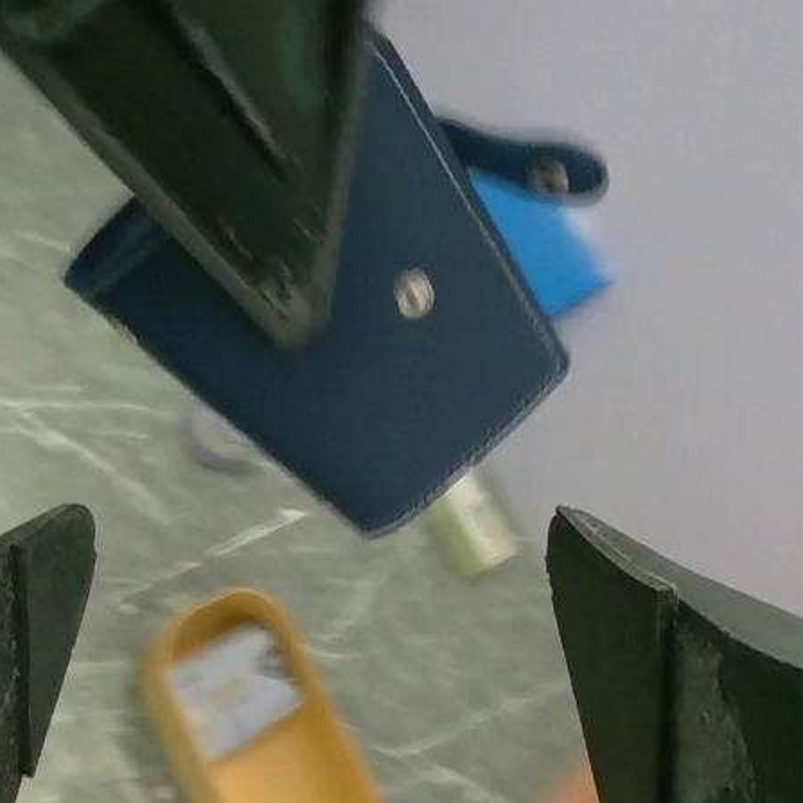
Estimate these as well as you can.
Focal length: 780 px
<question>In this picture, the orange tray at [286, 800] is left of the gripper or right?
A. right B. left</question>
<answer>B.</answer>
<question>Looking down the gripper's axis, how far ahead of the tips is the card holder at [376, 408]?
A. 19 cm B. 9 cm C. 39 cm D. 4 cm</question>
<answer>D.</answer>
<question>Determine if the card holder at [376, 408] is positioned left of the end effector.
A. Yes B. No</question>
<answer>B.</answer>
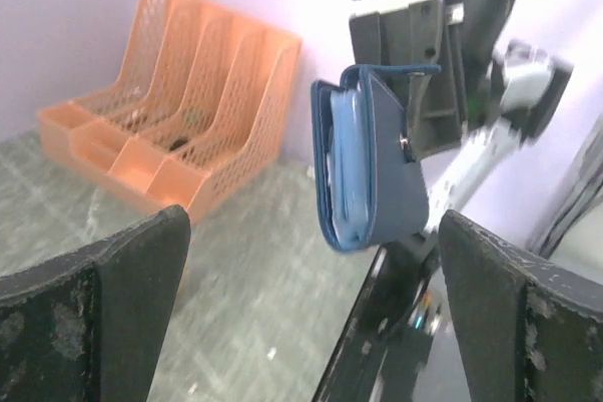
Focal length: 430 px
<question>In this picture, the card holder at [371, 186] is left of the gripper or right?
A. left B. right</question>
<answer>B.</answer>
<question>Looking down the gripper's axis, how far ahead of the tips is the card holder?
A. 4 cm B. 2 cm</question>
<answer>B.</answer>
